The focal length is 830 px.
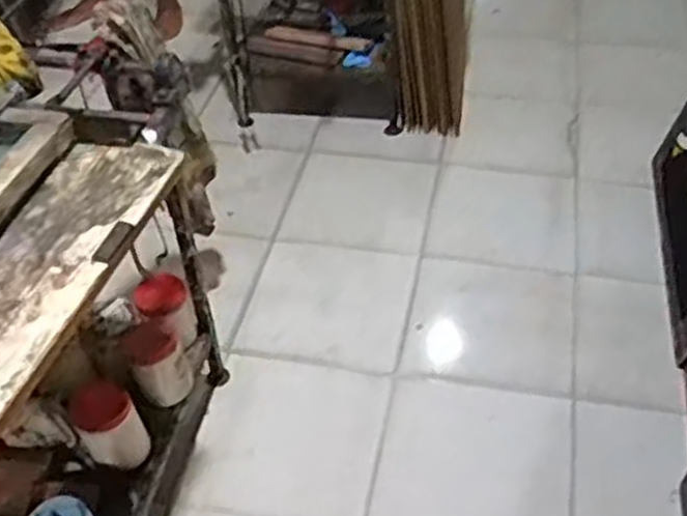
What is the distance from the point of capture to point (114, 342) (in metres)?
1.646

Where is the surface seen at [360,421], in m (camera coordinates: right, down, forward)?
(0.039, 0.375, 1.909)

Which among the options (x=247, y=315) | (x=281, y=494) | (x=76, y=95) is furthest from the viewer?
(x=247, y=315)

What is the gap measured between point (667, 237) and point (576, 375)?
0.458 m

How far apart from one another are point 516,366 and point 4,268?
4.094 feet

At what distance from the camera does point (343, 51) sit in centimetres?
259.0

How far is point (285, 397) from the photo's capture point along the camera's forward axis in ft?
6.390

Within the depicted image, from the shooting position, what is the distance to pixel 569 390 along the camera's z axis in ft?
6.316

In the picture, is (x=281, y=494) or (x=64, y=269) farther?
(x=281, y=494)

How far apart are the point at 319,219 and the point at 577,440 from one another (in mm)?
1002

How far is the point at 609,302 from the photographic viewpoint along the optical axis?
1981 mm

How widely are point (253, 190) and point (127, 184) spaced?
115.1cm

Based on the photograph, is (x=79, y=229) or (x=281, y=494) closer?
(x=79, y=229)

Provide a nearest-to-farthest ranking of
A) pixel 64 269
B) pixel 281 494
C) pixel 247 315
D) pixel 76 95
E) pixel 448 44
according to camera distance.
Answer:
pixel 64 269
pixel 76 95
pixel 281 494
pixel 247 315
pixel 448 44

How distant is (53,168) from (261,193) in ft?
3.813

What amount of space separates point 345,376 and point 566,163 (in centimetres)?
105.6

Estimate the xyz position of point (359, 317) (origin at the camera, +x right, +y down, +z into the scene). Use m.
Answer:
(0.040, 0.149, 2.074)

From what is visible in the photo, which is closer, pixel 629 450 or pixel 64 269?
pixel 64 269

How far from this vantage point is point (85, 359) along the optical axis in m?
1.663

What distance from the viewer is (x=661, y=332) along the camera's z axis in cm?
193.6

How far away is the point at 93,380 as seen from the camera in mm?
1653

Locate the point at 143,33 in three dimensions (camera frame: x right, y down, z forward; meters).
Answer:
(-0.376, -0.423, 1.580)

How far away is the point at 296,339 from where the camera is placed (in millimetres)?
2101
